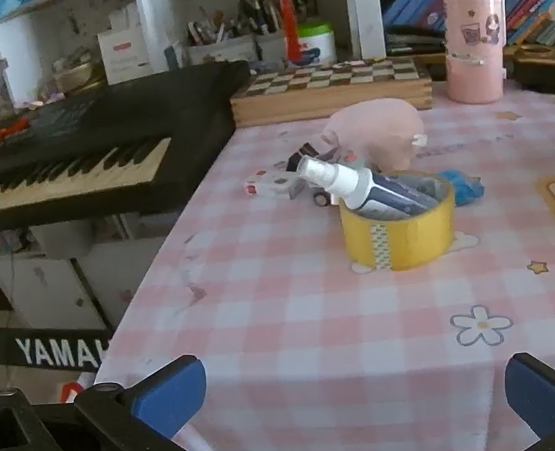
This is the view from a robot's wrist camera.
Checking: how far is the black keyboard seen at (46, 157) from my camera right now?
Approximately 71 centimetres
Is it the case that point (117, 261) is closer to the camera than point (246, 209)?
No
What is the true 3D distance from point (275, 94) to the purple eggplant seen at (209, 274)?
The camera can't see the purple eggplant from here.
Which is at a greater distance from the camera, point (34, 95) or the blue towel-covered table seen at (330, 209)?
I can't find the blue towel-covered table in this picture.
Which is closer: the pink pig toy, point (213, 105)?
The pink pig toy
Tell me: point (207, 75) or the pink checked tablecloth seen at (293, 315), which is nearer the camera?
The pink checked tablecloth seen at (293, 315)
